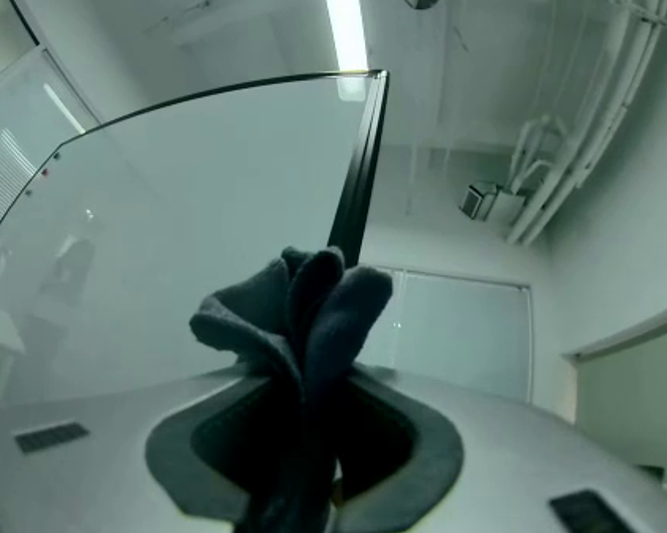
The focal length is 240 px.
<question>From this vantage point, how far off is the spot at pixel column 223, row 203?</question>
<answer>The depth is 0.6 ft.</answer>
<question>What's the distance between the spot at pixel column 223, row 203 and the spot at pixel column 272, row 46?</question>
<answer>I'd say 8.2 ft.</answer>
<question>depth of the spot at pixel column 473, row 288 relative to the spot at pixel column 473, row 369, how much more</question>
<answer>Estimated 0.9 ft.</answer>
<question>Measured from the camera, is the spot at pixel column 272, row 46 farther than the spot at pixel column 454, row 201?</question>
<answer>no</answer>
<question>Distance from the spot at pixel column 473, row 288 to the spot at pixel column 454, row 201?</question>
<answer>Looks like 3.1 ft.</answer>
<question>The spot at pixel column 130, row 279 — depth?</question>
<answer>Approximately 0.5 ft.</answer>
<question>Can you tell how far the spot at pixel column 435, row 195 is from the camera?</question>
<answer>It's roughly 8.1 ft from the lens.</answer>
